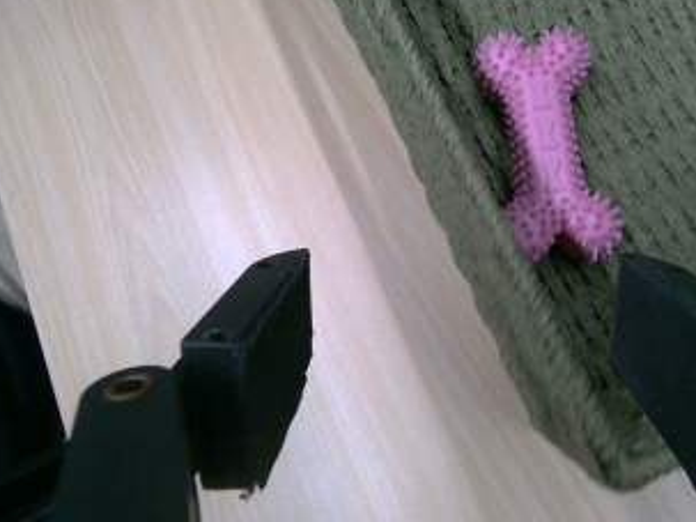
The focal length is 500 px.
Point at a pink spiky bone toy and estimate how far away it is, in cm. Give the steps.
Pixel: (547, 143)
Edge pixels: (530, 48), (567, 247)
Span in the image = sqrt((567 - 530)^2 + (247 - 48)^2) = 202 px
Actual span ≈ 9.8 cm
Depth = focal length * actual span / span in the image = 500 * 9.8 / 202 = 24.3 cm
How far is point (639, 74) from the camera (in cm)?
26.4
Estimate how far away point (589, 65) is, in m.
0.247
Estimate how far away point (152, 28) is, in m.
0.313
